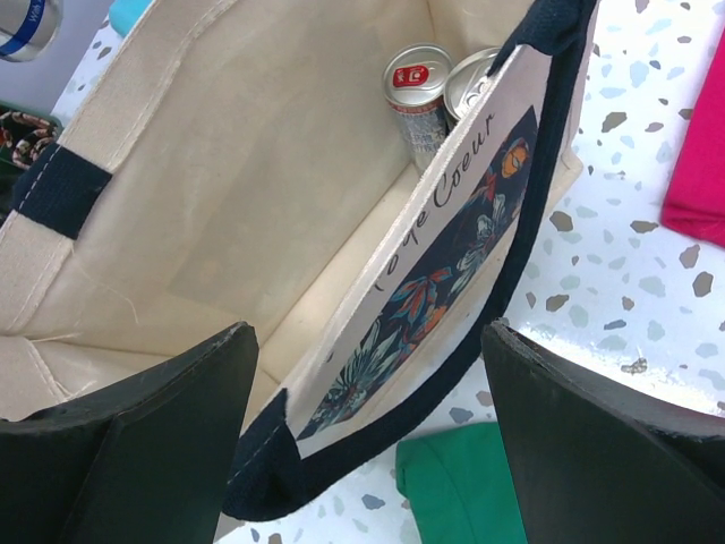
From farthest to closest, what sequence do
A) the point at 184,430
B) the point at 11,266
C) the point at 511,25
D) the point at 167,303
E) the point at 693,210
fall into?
the point at 693,210 → the point at 167,303 → the point at 511,25 → the point at 11,266 → the point at 184,430

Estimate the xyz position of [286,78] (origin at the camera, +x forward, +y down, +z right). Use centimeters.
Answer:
(28.0, -12.6, -5.4)

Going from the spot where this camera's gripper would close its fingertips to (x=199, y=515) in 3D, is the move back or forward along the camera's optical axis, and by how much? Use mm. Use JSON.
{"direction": "back", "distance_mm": 49}

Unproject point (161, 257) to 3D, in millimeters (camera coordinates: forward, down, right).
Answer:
(272, -13, -129)

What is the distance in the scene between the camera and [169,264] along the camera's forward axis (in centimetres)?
28.0

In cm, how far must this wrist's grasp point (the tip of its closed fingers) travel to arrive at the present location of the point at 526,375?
5.8

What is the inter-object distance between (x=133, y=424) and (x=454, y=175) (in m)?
0.15

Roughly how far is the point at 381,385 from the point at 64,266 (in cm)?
21.6

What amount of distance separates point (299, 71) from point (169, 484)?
0.864 ft

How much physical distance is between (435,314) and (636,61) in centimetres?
30.2

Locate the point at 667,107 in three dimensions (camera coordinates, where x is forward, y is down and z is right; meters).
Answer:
(0.376, -0.147, 0.253)

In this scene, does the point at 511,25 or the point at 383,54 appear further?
the point at 383,54

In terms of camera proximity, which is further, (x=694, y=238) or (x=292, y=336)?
(x=292, y=336)

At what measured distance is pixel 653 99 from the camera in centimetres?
38.1

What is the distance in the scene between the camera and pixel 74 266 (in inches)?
8.86

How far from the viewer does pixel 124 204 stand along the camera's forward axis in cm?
23.3

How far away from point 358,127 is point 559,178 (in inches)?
7.03

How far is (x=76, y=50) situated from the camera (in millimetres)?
646

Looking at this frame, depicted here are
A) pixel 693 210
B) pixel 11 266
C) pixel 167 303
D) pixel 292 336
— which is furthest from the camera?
pixel 292 336

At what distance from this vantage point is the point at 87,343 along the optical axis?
0.822ft

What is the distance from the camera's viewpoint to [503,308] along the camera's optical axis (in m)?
0.26

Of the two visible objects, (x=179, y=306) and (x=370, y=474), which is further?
(x=370, y=474)

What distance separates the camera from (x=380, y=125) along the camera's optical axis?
1.218ft

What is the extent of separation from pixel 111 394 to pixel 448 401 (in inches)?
12.49

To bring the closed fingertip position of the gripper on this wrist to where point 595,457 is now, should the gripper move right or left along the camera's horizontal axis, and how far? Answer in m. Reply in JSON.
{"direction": "right", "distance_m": 0.039}

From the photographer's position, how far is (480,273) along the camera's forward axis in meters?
0.37

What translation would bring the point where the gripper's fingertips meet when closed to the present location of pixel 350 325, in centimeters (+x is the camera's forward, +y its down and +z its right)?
(3.7, 0.2, -0.7)
